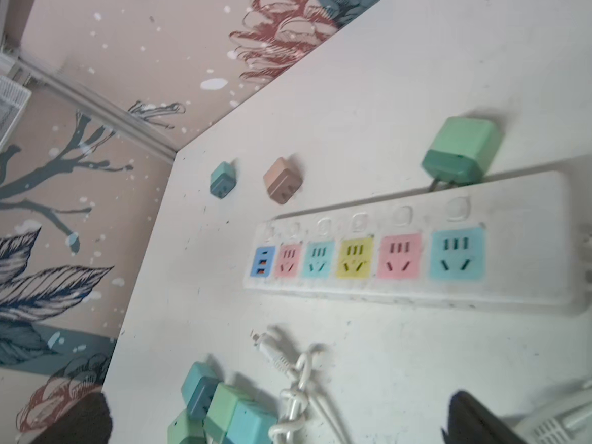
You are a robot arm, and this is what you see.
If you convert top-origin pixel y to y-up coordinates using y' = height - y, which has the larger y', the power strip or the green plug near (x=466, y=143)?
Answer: the green plug
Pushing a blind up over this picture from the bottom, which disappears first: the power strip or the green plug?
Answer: the power strip
